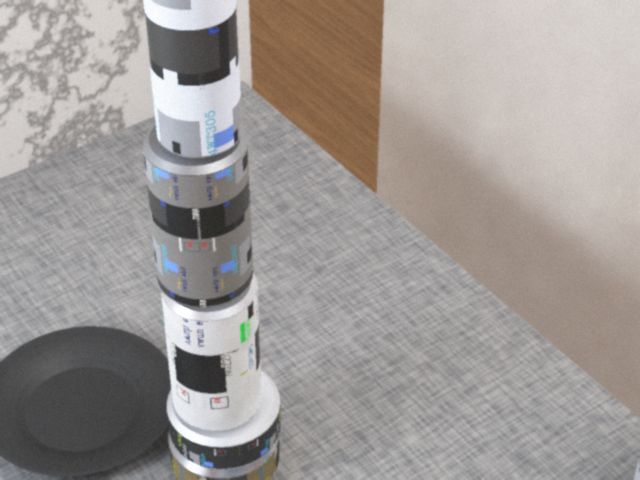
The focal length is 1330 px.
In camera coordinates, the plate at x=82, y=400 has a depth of 42.6 inches.
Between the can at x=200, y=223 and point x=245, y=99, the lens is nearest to the can at x=200, y=223.
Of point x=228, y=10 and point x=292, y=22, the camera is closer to point x=228, y=10.
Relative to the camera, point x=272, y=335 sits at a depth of 45.0 inches.
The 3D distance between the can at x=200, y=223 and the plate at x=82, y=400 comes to 12.0 inches.
